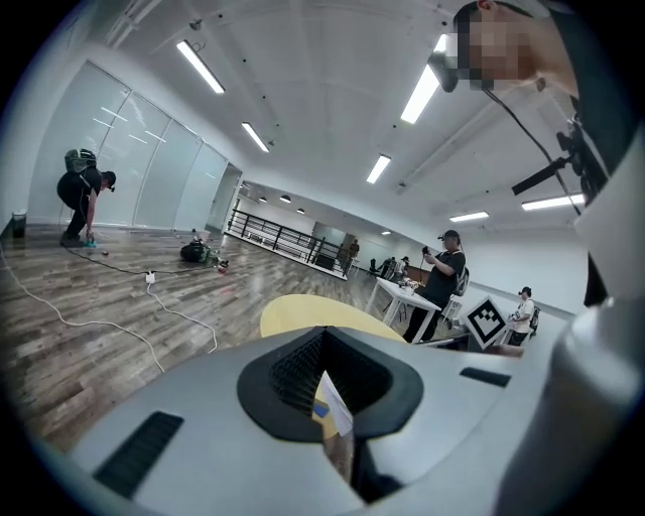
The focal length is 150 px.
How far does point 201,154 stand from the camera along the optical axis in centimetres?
278.4

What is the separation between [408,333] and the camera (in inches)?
73.23

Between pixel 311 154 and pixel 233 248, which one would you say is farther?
pixel 311 154

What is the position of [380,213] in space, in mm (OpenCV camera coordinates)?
(1903, -1386, 4756)

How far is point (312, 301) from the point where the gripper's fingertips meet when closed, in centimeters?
58.6

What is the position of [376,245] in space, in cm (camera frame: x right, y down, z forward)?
(205.7, -37.2, 564.9)

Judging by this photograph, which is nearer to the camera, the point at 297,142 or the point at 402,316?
the point at 402,316

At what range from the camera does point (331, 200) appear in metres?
4.787

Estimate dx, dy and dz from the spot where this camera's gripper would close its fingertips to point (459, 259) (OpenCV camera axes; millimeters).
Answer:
(1696, 2, 1424)

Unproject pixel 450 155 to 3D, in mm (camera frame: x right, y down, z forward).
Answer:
(2561, -1989, 2177)

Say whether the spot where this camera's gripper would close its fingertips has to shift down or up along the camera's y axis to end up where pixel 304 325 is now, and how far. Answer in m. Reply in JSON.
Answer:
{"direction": "down", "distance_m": 0.175}

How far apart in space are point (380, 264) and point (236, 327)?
5418 millimetres

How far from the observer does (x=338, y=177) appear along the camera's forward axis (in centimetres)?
465.0

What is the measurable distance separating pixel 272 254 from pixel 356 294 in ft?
9.045

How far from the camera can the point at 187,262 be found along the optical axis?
6.111 feet

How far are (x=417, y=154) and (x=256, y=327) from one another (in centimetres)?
429.2

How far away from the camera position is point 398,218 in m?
4.737

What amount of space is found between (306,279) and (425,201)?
172.12 inches

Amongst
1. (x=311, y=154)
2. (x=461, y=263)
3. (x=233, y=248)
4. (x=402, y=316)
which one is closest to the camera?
(x=461, y=263)

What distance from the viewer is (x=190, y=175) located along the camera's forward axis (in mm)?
2812

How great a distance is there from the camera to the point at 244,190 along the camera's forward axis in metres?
5.772

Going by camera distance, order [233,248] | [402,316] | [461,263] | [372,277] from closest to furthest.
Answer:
[461,263], [402,316], [233,248], [372,277]

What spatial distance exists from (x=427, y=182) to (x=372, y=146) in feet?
5.758

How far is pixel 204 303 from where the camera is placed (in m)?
1.268

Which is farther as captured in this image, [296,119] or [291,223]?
[291,223]

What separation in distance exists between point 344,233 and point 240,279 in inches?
172.93

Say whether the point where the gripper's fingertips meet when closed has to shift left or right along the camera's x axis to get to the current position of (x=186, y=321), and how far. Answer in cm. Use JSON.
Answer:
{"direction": "left", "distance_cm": 112.4}
